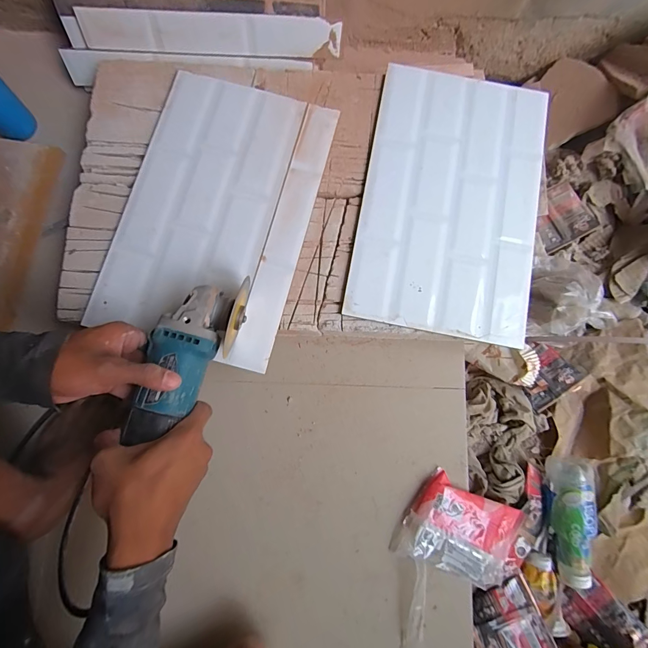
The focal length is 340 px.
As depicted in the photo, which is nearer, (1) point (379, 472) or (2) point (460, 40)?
(1) point (379, 472)

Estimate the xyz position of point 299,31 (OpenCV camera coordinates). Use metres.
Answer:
(-0.036, -0.429, 0.492)

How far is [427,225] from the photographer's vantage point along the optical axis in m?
0.469

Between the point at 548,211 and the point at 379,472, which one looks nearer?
the point at 379,472

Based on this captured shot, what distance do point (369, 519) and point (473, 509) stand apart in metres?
0.147

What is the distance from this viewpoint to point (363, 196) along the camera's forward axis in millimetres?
481

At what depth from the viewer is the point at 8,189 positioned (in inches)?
20.25

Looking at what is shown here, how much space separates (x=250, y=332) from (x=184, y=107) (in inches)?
13.24

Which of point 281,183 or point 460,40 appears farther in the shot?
point 460,40

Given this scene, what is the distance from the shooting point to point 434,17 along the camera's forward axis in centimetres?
54.1

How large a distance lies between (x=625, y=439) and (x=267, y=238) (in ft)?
1.991

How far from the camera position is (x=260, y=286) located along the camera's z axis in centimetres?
44.8

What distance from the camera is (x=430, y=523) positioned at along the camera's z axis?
0.472m

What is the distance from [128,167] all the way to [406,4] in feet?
1.610

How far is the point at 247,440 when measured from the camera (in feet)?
1.634

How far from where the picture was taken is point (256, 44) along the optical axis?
499 mm

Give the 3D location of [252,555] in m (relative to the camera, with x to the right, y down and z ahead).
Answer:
(-0.100, 0.325, 0.473)

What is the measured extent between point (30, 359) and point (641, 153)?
82.4 centimetres

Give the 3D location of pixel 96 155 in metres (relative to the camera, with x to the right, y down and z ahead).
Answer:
(-0.320, -0.237, 0.473)

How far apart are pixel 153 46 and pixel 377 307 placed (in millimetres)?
516

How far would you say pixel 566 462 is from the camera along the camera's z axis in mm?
525
